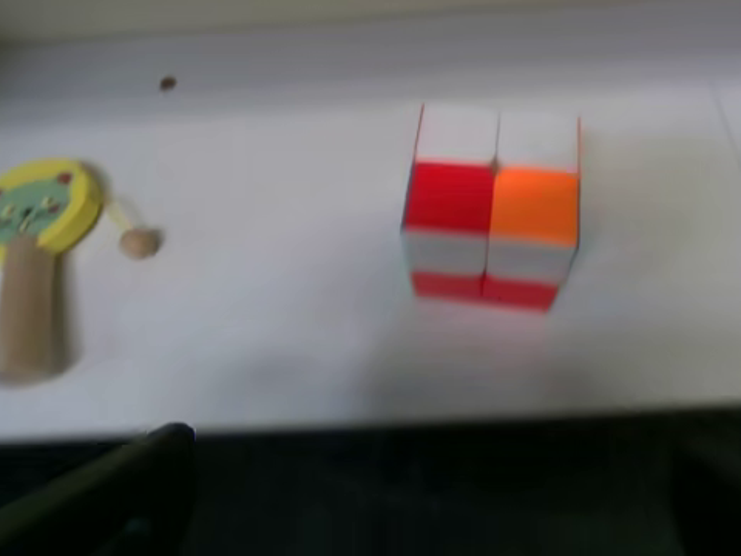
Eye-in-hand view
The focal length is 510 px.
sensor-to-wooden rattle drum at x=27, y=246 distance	8.1 inches
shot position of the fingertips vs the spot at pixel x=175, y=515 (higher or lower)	higher
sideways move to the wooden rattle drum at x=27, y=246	left 6.7 inches
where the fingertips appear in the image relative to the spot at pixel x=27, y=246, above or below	below
